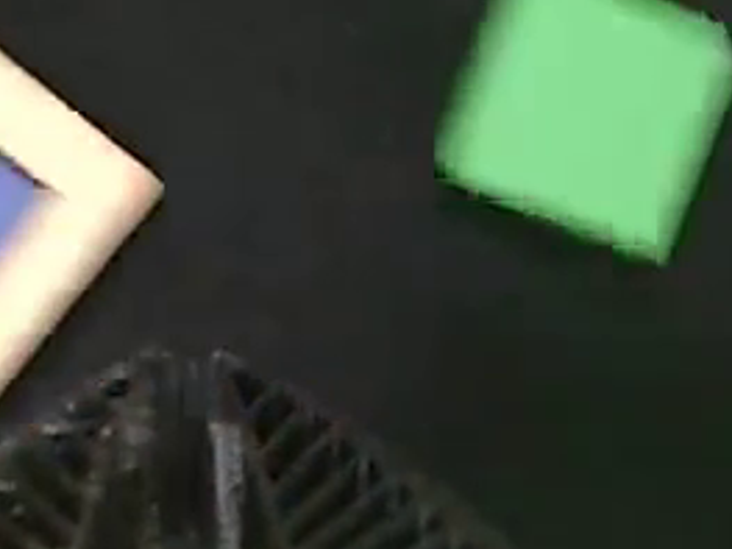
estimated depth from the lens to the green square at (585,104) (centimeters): 19.3
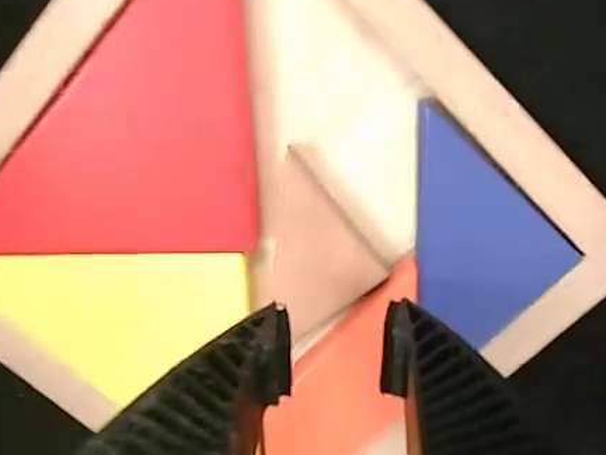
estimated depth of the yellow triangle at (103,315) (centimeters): 14.8
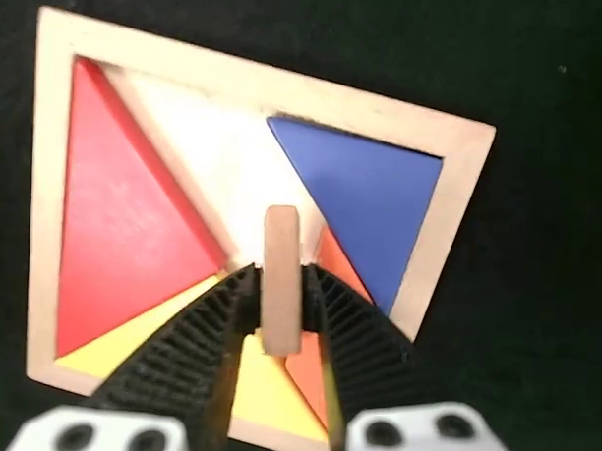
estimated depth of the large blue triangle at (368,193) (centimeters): 12.5
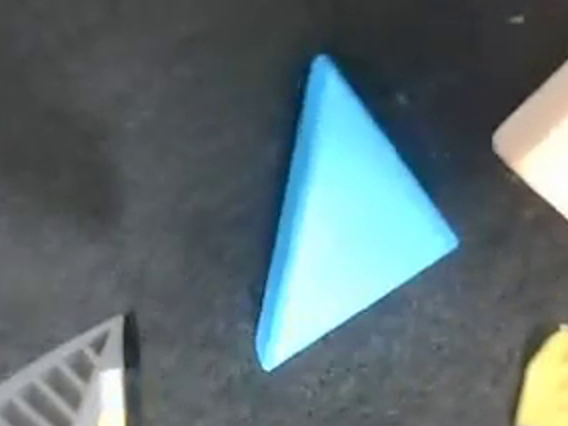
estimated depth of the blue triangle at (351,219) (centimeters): 12.4
